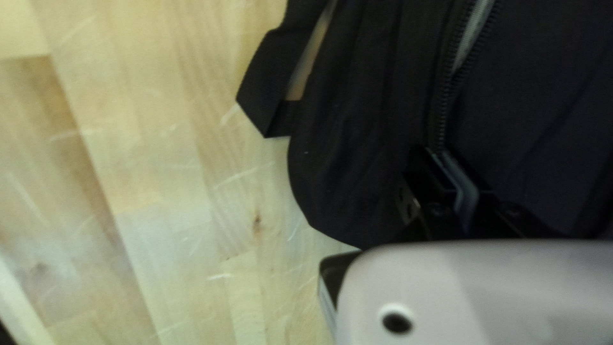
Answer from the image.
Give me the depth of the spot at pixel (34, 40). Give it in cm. approx. 15.0 cm
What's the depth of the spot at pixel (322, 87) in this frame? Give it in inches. approx. 7.1 in
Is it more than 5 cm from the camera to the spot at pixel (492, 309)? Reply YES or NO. YES
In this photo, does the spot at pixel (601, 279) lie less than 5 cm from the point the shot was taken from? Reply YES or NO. NO
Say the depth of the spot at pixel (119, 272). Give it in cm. approx. 21.6 cm
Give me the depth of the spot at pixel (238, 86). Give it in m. approx. 0.204 m
